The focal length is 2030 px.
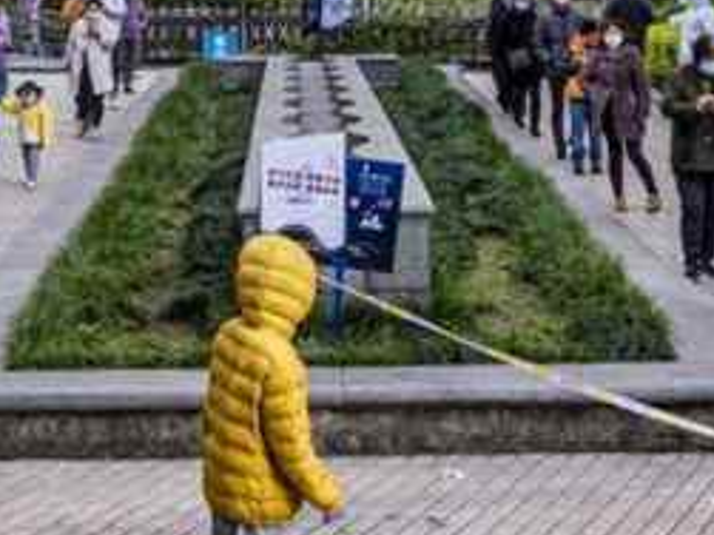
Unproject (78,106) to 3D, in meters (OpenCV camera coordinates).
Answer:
(-3.37, -1.94, 24.37)

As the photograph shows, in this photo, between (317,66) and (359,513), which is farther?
(317,66)

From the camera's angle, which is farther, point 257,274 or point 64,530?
point 64,530

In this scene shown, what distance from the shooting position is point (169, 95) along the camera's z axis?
29.1 meters

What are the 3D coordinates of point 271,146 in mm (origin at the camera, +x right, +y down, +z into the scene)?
(-495, -701, 11728)

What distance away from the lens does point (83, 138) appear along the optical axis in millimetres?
24381

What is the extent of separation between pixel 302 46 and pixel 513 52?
49.3 ft

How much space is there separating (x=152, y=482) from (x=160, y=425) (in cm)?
49

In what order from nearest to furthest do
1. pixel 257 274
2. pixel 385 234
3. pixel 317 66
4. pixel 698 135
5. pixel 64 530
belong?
1. pixel 257 274
2. pixel 64 530
3. pixel 385 234
4. pixel 698 135
5. pixel 317 66

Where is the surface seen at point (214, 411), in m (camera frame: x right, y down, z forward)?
(-0.45, 0.45, 6.38)

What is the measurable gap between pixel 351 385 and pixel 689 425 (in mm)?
1654

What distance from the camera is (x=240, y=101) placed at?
28144 millimetres

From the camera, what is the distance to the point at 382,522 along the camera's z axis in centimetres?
891

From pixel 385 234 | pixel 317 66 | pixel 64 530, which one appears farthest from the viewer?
pixel 317 66

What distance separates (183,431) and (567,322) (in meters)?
2.93

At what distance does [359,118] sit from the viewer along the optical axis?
20.3 meters

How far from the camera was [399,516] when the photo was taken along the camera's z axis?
29.5 ft

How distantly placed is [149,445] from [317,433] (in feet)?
2.73

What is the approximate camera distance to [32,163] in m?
20.3

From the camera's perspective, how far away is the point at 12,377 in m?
10.4

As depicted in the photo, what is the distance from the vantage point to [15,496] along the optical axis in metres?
9.41

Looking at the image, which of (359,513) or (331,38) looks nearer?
(359,513)

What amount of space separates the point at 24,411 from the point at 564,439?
105 inches
